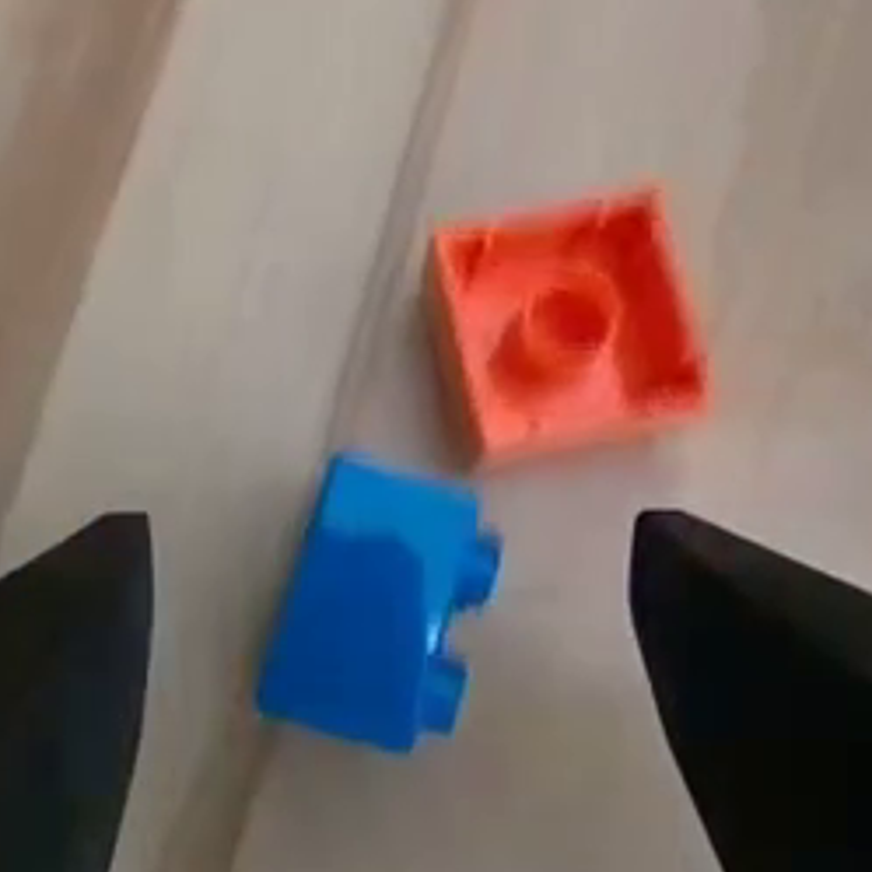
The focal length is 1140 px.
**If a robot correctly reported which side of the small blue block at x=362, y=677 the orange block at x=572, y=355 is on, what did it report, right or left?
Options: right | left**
right

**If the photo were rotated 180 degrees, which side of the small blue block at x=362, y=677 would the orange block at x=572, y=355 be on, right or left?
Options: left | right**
left

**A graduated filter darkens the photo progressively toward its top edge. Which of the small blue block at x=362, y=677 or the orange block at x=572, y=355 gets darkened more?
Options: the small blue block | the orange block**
the orange block

